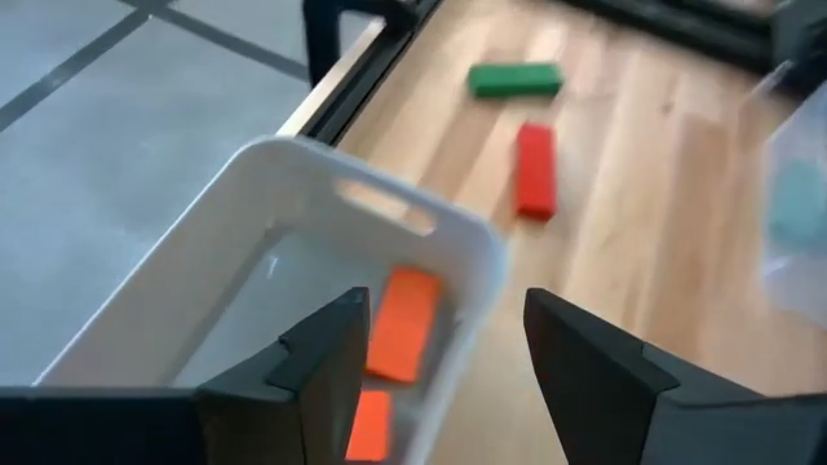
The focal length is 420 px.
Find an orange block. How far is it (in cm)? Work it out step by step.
Position in the image: (411, 292)
Edge pixels: (388, 377), (418, 271)
Size in pixels = √((418 - 388)² + (377 - 271)²) = 110 px
Physical size ≈ 6.2 cm
Distance from the camera = focal length × physical size / size in pixels = 420 × 6.2 / 110 = 23.7 cm
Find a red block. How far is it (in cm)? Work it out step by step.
Position in the image: (535, 137)
Edge pixels: (516, 171), (554, 171)
Size in pixels = 554 - 516 = 38 px
Physical size ≈ 2.7 cm
Distance from the camera = focal length × physical size / size in pixels = 420 × 2.7 / 38 = 29.8 cm
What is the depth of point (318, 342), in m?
0.073
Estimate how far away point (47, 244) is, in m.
1.143
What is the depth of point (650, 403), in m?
0.060
